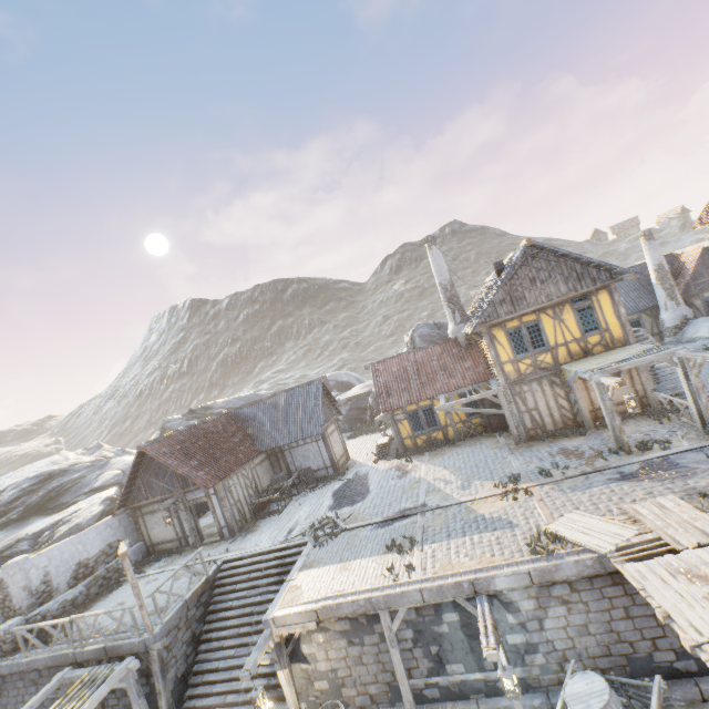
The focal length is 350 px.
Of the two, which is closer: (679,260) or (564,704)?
(564,704)

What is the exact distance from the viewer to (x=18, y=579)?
14953mm

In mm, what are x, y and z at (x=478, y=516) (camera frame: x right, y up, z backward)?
(4252, -5587, -12203)

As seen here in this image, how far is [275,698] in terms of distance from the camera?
1130cm

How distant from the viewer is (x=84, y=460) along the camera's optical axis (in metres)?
31.5

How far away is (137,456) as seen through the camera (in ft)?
59.1

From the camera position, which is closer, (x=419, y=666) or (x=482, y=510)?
(x=419, y=666)

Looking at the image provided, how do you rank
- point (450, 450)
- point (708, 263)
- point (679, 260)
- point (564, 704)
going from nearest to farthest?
point (564, 704) → point (450, 450) → point (708, 263) → point (679, 260)

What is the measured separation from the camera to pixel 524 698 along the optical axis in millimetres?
8898

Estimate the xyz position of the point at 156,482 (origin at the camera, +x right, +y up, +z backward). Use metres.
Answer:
(-10.32, -6.68, -18.50)

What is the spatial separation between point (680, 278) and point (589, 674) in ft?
88.4

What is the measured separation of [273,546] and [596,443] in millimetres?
14223

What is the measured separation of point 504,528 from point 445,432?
32.3 feet

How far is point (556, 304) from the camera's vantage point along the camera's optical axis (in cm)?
1620

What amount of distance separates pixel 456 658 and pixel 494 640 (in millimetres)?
2627

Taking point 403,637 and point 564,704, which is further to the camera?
point 403,637

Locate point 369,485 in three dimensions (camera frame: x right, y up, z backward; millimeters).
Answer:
(782, -6868, -18547)

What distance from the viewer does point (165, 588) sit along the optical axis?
1505 cm

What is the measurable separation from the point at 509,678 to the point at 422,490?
8.36 meters

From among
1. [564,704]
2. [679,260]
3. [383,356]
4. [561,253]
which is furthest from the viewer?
[383,356]

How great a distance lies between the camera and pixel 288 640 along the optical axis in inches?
426

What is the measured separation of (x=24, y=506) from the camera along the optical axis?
25938 millimetres

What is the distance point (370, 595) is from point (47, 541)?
2208 cm
